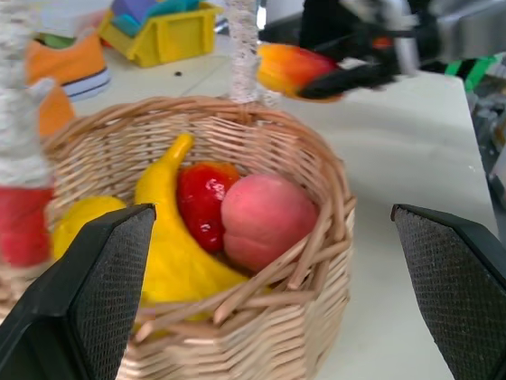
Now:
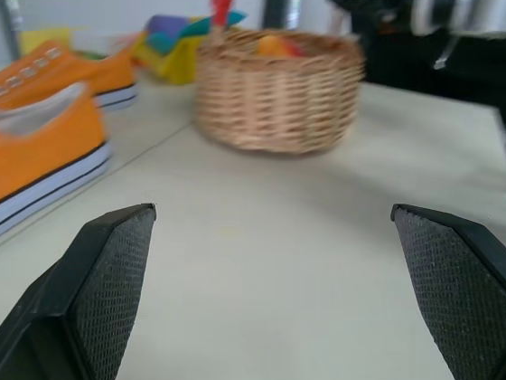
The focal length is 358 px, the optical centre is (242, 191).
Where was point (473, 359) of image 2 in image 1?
on the gripper
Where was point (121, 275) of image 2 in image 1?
on the gripper
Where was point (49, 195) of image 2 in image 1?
hidden
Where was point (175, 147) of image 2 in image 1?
hidden
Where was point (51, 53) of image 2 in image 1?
hidden
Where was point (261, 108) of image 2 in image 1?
hidden
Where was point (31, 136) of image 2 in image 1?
hidden
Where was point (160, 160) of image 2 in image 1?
hidden
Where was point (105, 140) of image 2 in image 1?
hidden
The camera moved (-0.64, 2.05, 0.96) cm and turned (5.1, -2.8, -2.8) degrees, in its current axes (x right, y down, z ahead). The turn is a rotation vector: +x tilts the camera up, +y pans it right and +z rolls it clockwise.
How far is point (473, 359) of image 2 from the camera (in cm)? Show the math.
Match in image 1: it moves with the camera, so can't triangulate
Depth ≈ 6.8 cm
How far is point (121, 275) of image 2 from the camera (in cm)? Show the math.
Match in image 1: it moves with the camera, so can't triangulate
Depth ≈ 7.7 cm
